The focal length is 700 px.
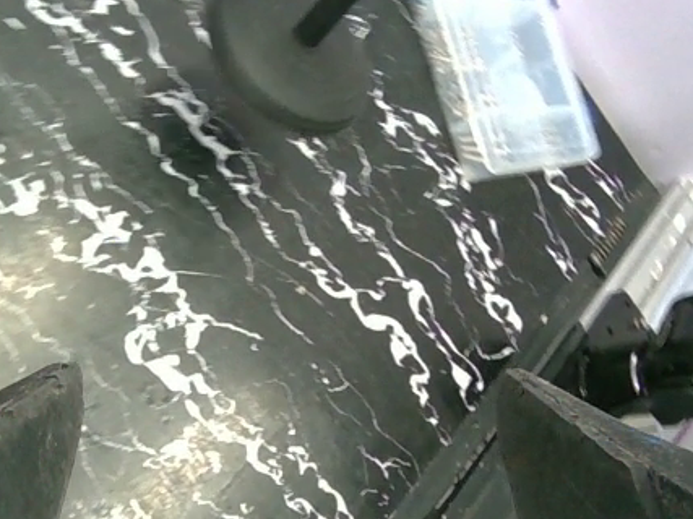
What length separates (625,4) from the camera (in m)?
0.71

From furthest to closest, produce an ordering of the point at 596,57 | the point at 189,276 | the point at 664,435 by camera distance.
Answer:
the point at 596,57 → the point at 664,435 → the point at 189,276

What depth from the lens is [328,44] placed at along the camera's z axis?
1.420 ft

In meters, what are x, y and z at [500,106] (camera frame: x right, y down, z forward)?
(0.129, -0.129, 0.609)

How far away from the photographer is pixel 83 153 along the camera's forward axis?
1.429 ft

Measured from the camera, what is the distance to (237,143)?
1.638 ft

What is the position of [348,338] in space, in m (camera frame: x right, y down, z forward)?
(0.001, 0.057, 0.507)

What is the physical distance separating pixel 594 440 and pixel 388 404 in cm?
41.7

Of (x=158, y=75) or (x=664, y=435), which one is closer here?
(x=158, y=75)

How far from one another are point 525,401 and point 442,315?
17.06 inches

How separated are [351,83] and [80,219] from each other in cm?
18.7

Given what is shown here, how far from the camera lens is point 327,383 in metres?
0.49

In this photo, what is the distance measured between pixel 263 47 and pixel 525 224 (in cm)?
32.5

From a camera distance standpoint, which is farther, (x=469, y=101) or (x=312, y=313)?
(x=469, y=101)

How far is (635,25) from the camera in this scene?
71.7 centimetres

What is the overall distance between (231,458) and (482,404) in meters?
0.22

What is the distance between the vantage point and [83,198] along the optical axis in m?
0.43

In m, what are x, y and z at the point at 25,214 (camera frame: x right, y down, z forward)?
(-0.191, -0.027, 0.406)

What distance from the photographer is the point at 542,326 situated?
621 millimetres

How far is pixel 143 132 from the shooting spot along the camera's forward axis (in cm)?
46.2

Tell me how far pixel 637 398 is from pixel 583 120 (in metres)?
0.25

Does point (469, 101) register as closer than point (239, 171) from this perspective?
No

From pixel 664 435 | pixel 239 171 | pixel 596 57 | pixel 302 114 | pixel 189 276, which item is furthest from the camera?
pixel 596 57
